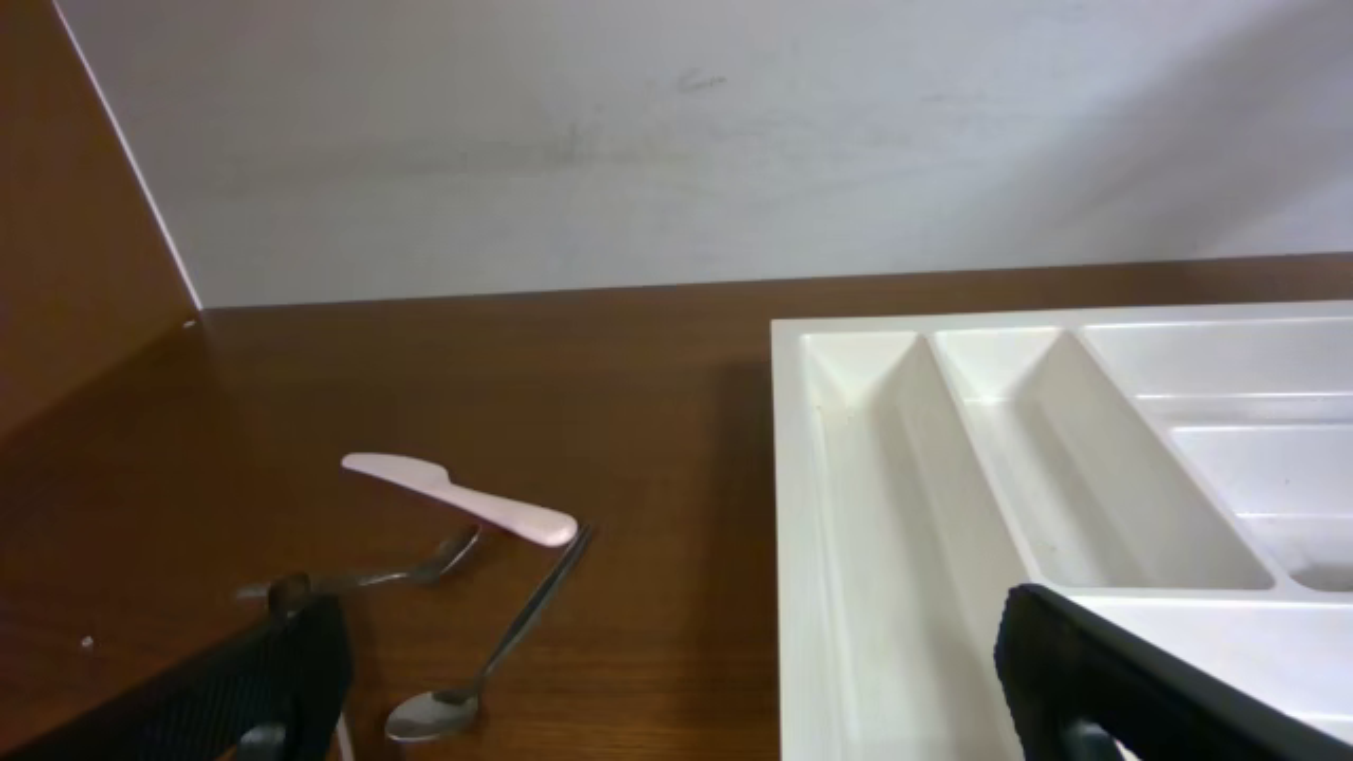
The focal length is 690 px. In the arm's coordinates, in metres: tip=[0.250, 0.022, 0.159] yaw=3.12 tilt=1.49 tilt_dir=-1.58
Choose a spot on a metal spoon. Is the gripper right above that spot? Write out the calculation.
Metal spoon: at (438, 711)
Going straight down, the gripper lands: below the picture
Gap right in the picture ≈ -0.108 m
Gap up in the picture ≈ 0.100 m
Picture right, in the arm's axes = (cos(yaw), sin(yaw)) = (cos(3.12), sin(3.12)) = (-1.000, 0.022)
Picture up, in the arm's axes = (-sin(yaw), cos(yaw)) = (-0.022, -1.000)
Move = gap right × picture right + gap up × picture up = -0.108 × (-1.000, 0.022) + 0.100 × (-0.022, -1.000) = (0.106, -0.102) m
Goal = tip + move = (0.250, 0.022) + (0.106, -0.102) = (0.356, -0.080) m
Length of the move = √(0.106² + (-0.102)²) = 0.147 m
Lined up (within 0.02 m)? 0.147 ≥ 0.02, so no
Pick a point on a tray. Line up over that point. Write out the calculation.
Tray: at (1096, 453)
Going straight down, the gripper lands: below the picture
Gap right in the picture ≈ 0.201 m
Gap up in the picture ≈ 0.220 m
Picture right, in the arm's axes = (cos(yaw), sin(yaw)) = (cos(3.12), sin(3.12)) = (-1.000, 0.022)
Picture up, in the arm's axes = (-sin(yaw), cos(yaw)) = (-0.022, -1.000)
Move = gap right × picture right + gap up × picture up = 0.201 × (-1.000, 0.022) + 0.220 × (-0.022, -1.000) = (-0.206, -0.216) m
Goal = tip + move = (0.250, 0.022) + (-0.206, -0.216) = (0.044, -0.194) m
Length of the move = √((-0.206)² + (-0.216)²) = 0.298 m
Already lined up (within 0.02 m)? 0.298 ≥ 0.02, so no
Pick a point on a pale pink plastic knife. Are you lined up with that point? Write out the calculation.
Pale pink plastic knife: at (533, 521)
Going straight down, the gripper lands: below the picture
Gap right in the picture ≈ -0.092 m
Gap up in the picture ≈ 0.210 m
Picture right, in the arm's axes = (cos(yaw), sin(yaw)) = (cos(3.12), sin(3.12)) = (-1.000, 0.022)
Picture up, in the arm's axes = (-sin(yaw), cos(yaw)) = (-0.022, -1.000)
Move = gap right × picture right + gap up × picture up = -0.092 × (-1.000, 0.022) + 0.210 × (-0.022, -1.000) = (0.087, -0.212) m
Goal = tip + move = (0.250, 0.022) + (0.087, -0.212) = (0.337, -0.190) m
Length of the move = √(0.087² + (-0.212)²) = 0.229 m
Lined up (within 0.02 m)? 0.229 ≥ 0.02, so no
